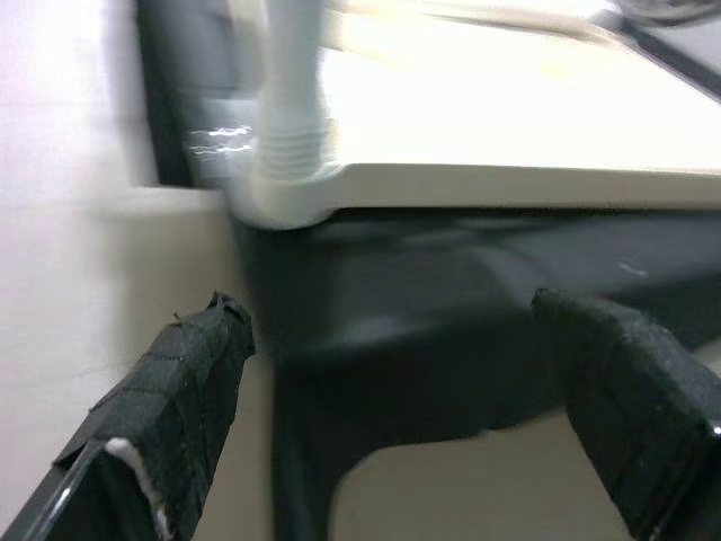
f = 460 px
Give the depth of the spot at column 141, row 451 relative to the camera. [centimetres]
roughly 6.1 cm
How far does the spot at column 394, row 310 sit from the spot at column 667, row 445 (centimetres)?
roughly 14.7 cm
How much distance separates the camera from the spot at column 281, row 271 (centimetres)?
roughly 20.9 cm
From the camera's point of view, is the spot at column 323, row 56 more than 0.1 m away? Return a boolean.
true
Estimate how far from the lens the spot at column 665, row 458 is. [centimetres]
roughly 6.5 cm
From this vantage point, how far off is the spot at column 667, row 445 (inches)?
roughly 2.5 in
